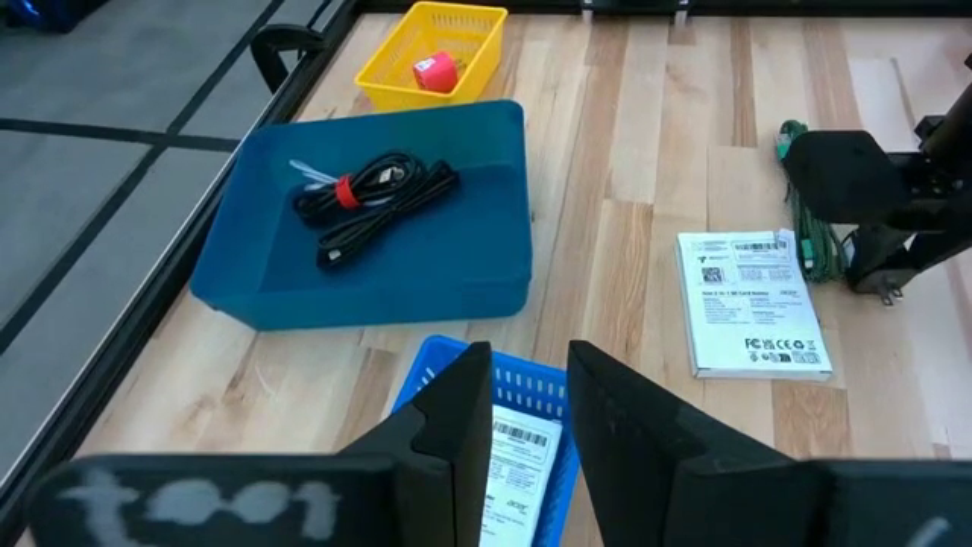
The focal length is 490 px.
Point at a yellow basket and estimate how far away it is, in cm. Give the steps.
Position in the image: (389, 69)
Edges: (374, 54), (498, 63)
Size in pixels = √((498 - 374)² + (63 - 54)²) = 124 px
True size ≈ 13.5 cm
Depth = focal length × true size / size in pixels = 490 × 13.5 / 124 = 53.3 cm
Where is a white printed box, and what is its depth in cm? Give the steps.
Position in the image: (754, 301)
Edges: (687, 314), (809, 299)
Size in pixels = √((809 - 687)² + (314 - 299)²) = 123 px
True size ≈ 8.8 cm
Depth = focal length × true size / size in pixels = 490 × 8.8 / 123 = 35.1 cm
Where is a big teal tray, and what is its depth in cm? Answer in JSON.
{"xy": [268, 266], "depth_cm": 44.7}
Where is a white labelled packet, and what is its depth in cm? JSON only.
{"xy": [514, 458], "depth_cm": 29.0}
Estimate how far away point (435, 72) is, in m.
0.52
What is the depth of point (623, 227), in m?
0.42
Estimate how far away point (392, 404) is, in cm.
36.1
